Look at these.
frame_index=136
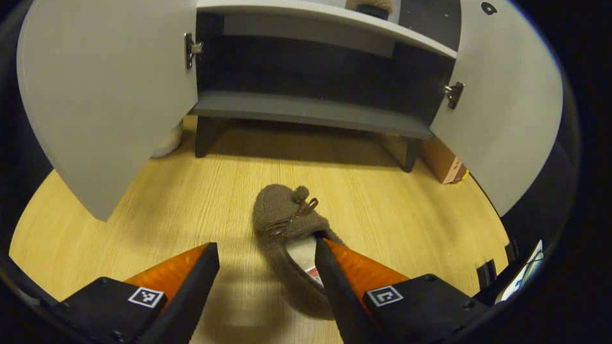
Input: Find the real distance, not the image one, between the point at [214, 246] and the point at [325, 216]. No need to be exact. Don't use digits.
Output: two hundred thirty-one millimetres
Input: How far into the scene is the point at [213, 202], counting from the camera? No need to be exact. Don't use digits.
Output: three hundred eleven millimetres
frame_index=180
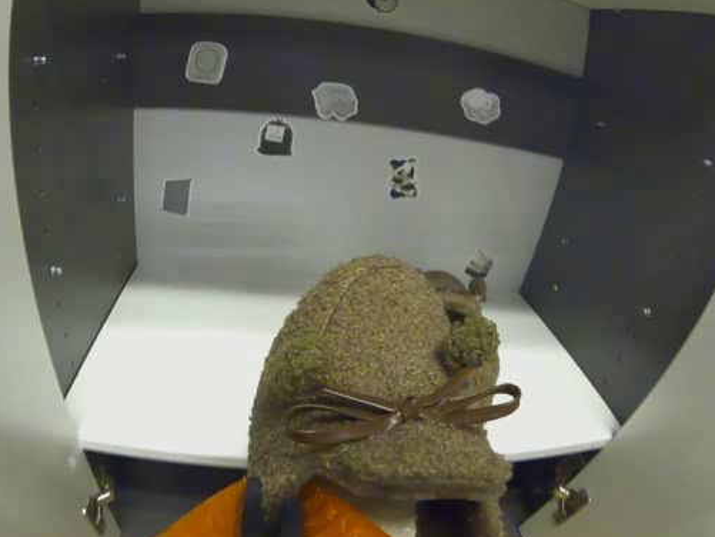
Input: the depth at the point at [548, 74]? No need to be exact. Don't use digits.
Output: four hundred eighty-eight millimetres
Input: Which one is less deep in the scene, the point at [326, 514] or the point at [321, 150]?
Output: the point at [326, 514]
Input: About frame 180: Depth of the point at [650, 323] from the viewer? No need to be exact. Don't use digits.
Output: four hundred five millimetres
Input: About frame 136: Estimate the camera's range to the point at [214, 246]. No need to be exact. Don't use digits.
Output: one hundred thirty-seven millimetres
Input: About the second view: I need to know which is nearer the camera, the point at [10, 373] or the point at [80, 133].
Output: the point at [10, 373]
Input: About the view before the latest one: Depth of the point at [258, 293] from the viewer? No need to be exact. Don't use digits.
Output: two hundred twenty-five millimetres
